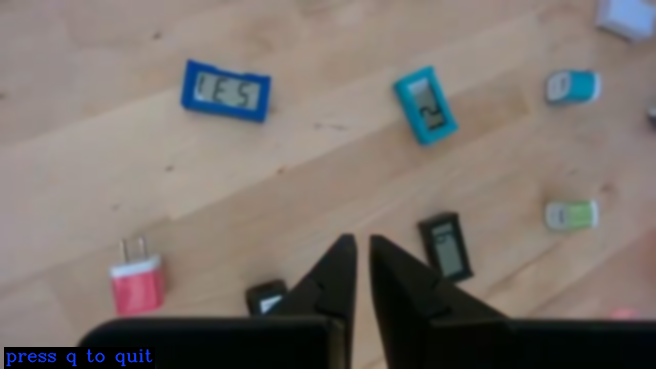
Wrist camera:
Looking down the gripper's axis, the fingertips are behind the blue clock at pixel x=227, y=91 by 6.4 inches.
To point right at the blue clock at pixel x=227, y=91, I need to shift 3.5 inches left and 1.6 inches up.
